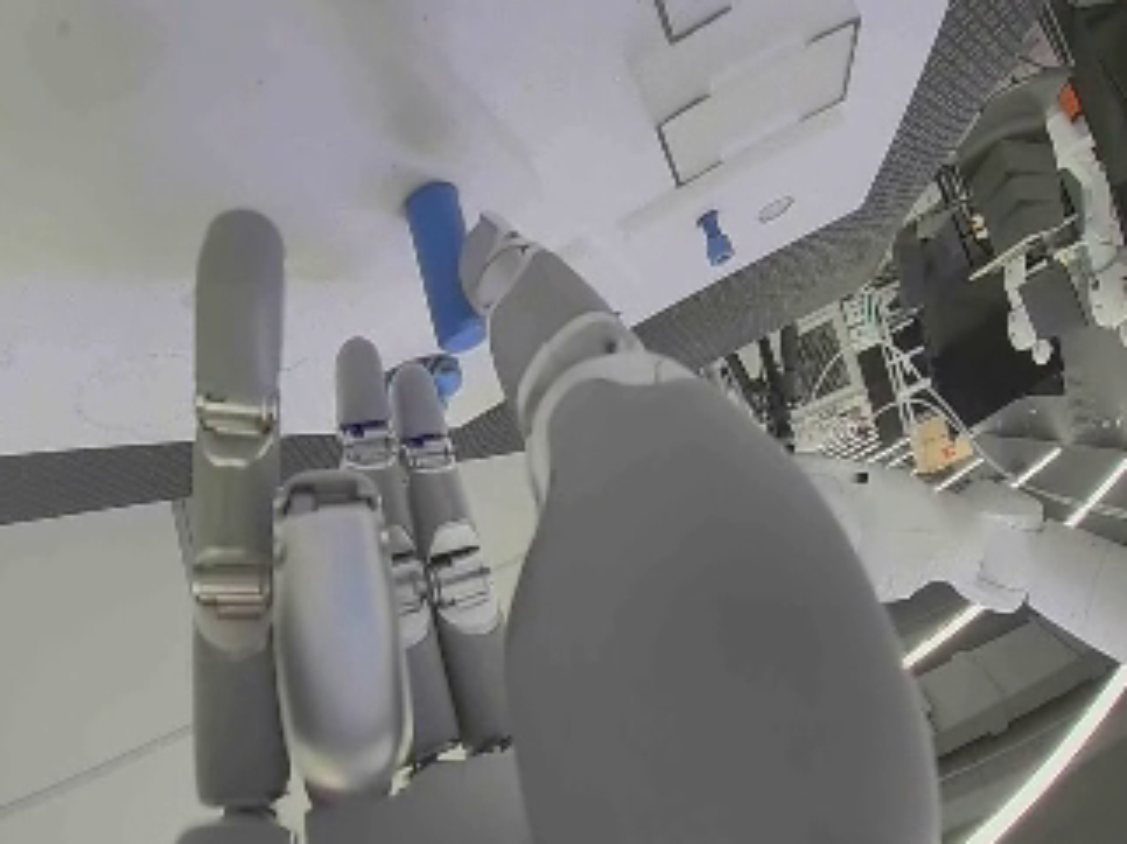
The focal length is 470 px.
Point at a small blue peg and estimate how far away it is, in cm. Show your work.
Pixel: (439, 260)
Opposite edges: (426, 182), (467, 349)
Apparent span = √((467 − 426)² + (349 − 182)²) = 172 px
Actual span ≈ 4.6 cm
Depth = focal length × actual span ÷ apparent span = 470 × 4.6 ÷ 172 = 12.6 cm
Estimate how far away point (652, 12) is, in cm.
10.0
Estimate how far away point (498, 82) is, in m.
0.108
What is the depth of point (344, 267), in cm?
15.4
